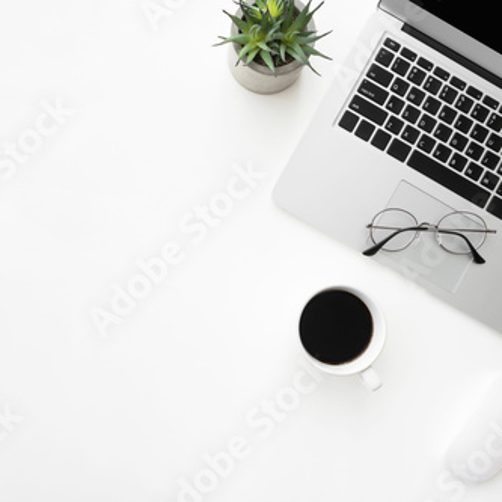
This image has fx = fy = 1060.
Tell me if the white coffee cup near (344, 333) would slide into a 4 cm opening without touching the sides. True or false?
false
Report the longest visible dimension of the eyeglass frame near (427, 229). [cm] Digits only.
13.1
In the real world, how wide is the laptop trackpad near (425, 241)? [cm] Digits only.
10.2
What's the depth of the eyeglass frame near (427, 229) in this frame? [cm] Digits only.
106.6
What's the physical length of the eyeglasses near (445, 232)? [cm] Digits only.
12.9
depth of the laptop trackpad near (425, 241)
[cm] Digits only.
107.5
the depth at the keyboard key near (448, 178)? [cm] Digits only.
107.1
